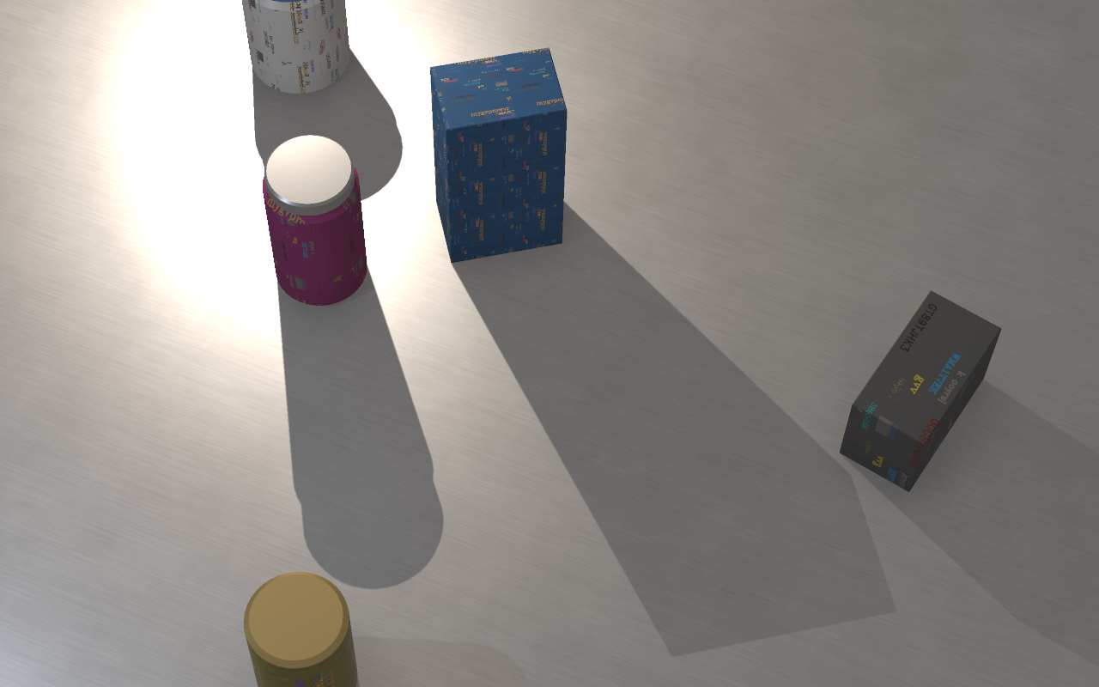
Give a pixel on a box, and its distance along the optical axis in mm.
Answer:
[919,391], 1691 mm

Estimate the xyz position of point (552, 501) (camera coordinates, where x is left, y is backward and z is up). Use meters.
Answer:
(-0.002, -1.724, -0.123)

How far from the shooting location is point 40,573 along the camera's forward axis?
168.4 cm

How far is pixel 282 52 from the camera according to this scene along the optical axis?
1876 mm

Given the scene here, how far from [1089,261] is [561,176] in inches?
17.93

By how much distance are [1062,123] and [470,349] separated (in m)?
0.564

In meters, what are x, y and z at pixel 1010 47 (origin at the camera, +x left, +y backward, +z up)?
(-0.411, -1.971, 0.264)

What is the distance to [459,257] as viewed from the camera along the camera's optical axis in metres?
1.834

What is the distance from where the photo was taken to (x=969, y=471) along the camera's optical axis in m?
1.743

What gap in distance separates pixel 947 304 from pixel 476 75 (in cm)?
40.9

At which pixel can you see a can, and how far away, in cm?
(300, 633), 154.2 cm

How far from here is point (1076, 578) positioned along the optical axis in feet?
5.564

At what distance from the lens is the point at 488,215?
1.793m

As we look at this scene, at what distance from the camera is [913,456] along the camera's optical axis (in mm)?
1688

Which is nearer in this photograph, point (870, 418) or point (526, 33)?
point (870, 418)

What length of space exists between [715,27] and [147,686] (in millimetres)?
777

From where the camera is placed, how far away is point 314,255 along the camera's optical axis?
174.6cm

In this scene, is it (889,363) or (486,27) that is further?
(486,27)

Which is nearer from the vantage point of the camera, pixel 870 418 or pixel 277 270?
pixel 870 418
